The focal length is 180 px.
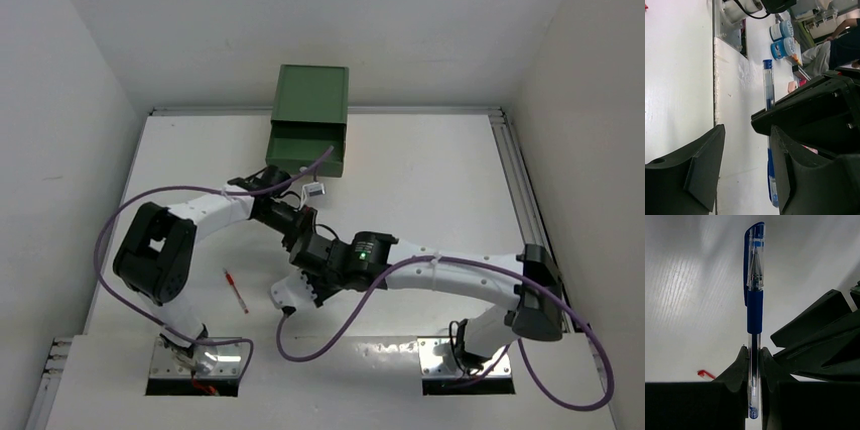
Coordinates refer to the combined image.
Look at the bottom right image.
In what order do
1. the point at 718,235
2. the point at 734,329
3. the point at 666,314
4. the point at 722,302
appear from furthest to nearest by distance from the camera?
the point at 734,329 → the point at 722,302 → the point at 666,314 → the point at 718,235

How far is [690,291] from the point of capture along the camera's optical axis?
0.836ft

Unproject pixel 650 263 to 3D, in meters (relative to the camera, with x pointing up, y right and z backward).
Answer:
(0.072, -0.124, -0.218)

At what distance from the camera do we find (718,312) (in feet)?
0.953

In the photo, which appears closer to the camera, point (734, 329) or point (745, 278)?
point (745, 278)

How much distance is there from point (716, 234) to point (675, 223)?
4.8 centimetres

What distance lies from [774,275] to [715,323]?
0.418ft

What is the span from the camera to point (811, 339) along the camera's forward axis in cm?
12.0

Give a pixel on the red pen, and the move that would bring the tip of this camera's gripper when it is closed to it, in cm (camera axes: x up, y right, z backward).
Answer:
(704, 373), offset (-7.9, -9.9, -20.3)

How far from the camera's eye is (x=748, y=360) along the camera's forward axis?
0.118 metres

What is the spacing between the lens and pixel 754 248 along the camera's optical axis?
102 millimetres

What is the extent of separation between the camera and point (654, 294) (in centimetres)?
23.9

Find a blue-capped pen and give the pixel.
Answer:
(755, 300)

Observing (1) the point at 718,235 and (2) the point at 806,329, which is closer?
(2) the point at 806,329

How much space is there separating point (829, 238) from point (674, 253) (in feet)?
0.806

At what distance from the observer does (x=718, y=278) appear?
26.0cm

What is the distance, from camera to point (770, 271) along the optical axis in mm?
286

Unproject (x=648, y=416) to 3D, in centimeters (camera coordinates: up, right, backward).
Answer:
(-1.6, -1.8, -3.1)
